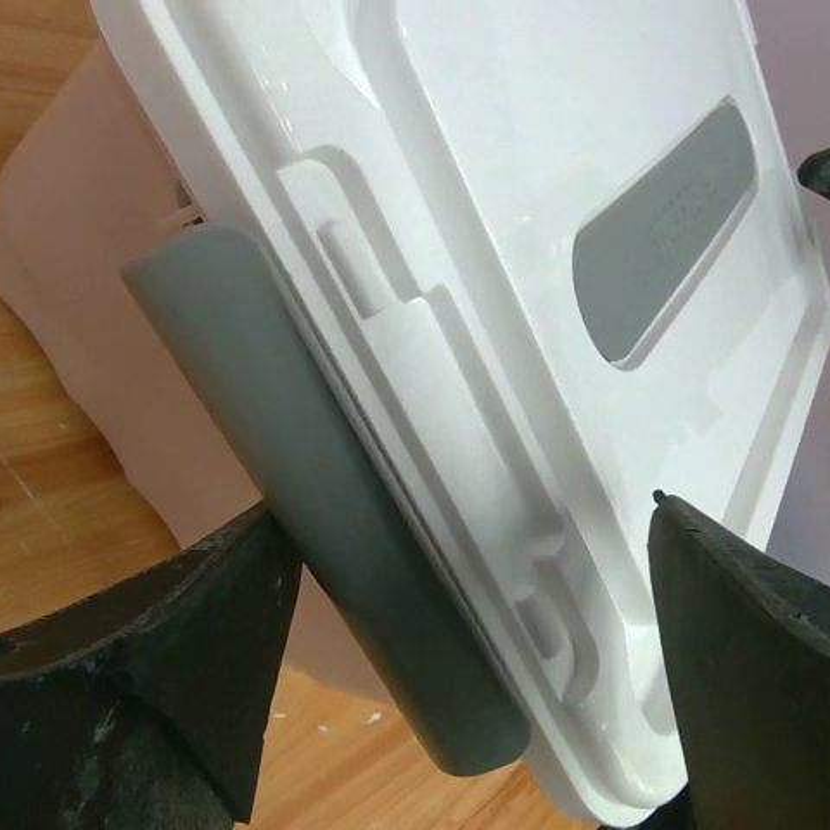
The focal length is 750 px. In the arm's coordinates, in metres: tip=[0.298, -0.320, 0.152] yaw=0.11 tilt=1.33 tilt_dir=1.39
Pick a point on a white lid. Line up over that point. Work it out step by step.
White lid: at (426, 134)
Spot straight below the gripper: (476, 509)
Offset right in the picture ~ -0.037 m
Offset up in the picture ~ 0.058 m
Picture right, in the arm's axes = (cos(yaw), sin(yaw)) = (cos(0.11), sin(0.11)) = (0.994, 0.110)
Picture up, in the arm's axes = (-sin(yaw), cos(yaw)) = (-0.110, 0.994)
Move = offset right * picture right + offset up * picture up = -0.037 * (0.994, 0.110) + 0.058 * (-0.110, 0.994) = (-0.043, 0.054) m
Goal = tip + move = (0.298, -0.320) + (-0.043, 0.054) = (0.255, -0.266) m
Length of the move = sqrt((-0.043)**2 + 0.054**2) = 0.069 m
Lined up before moving (within 0.02 m)? 0.069 >= 0.02, so no
